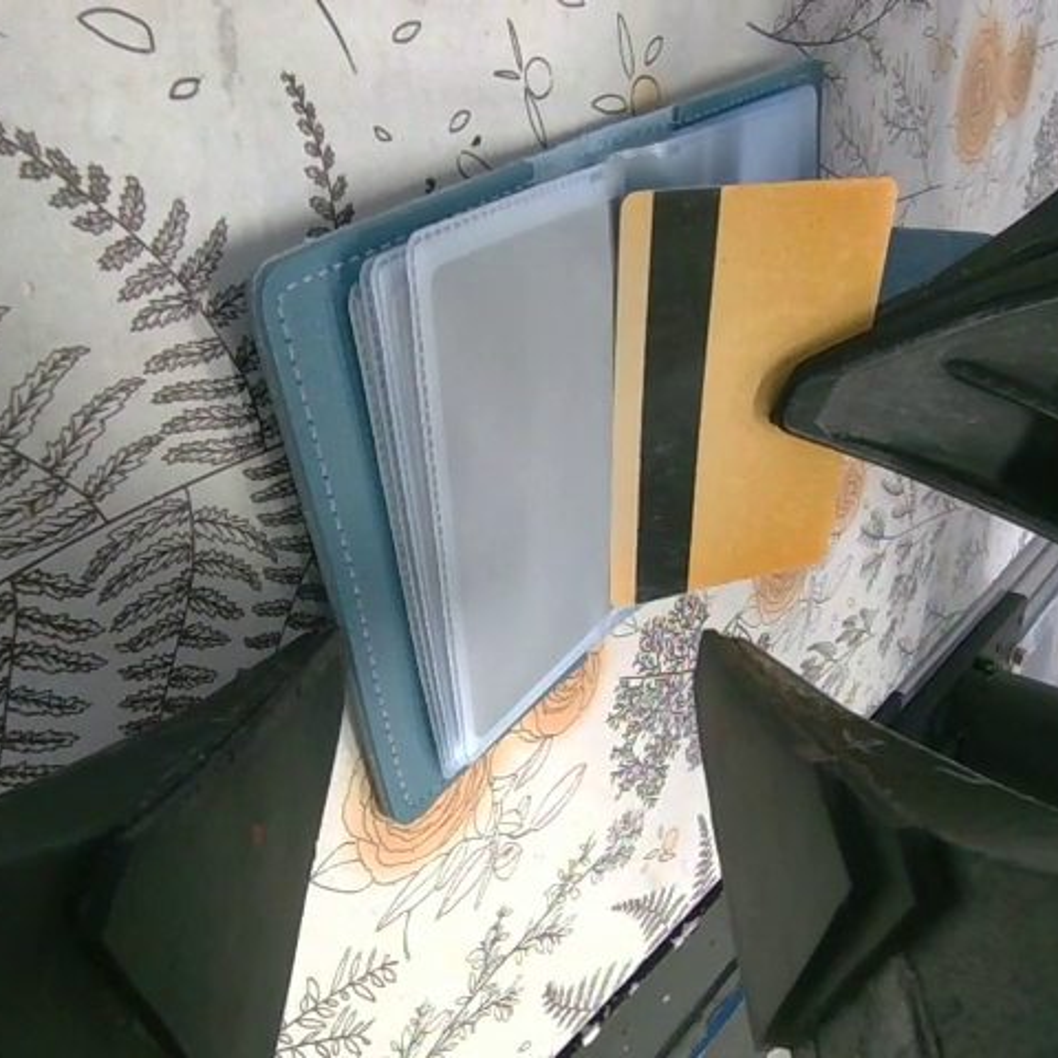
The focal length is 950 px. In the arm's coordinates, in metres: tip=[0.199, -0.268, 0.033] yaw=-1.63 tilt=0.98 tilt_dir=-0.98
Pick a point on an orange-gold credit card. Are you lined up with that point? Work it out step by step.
Orange-gold credit card: pixel (748, 263)
Where the gripper would land if lowered vertically: (453, 631)
Gap right in the image ~ 0.062 m
Gap up in the image ~ 0.058 m
Image right, in the arm's axes = (cos(yaw), sin(yaw)) = (cos(-1.63), sin(-1.63)) = (-0.059, -0.998)
Image up, in the arm's axes = (-sin(yaw), cos(yaw)) = (0.998, -0.059)
Move = gap right * image right + gap up * image up = 0.062 * (-0.059, -0.998) + 0.058 * (0.998, -0.059) = (0.054, -0.065) m
Target = tip + move = (0.199, -0.268) + (0.054, -0.065) = (0.253, -0.333) m
Distance to move = sqrt(0.054**2 + (-0.065)**2) = 0.085 m
Lined up (within 0.02 m)? 0.085 >= 0.02, so no
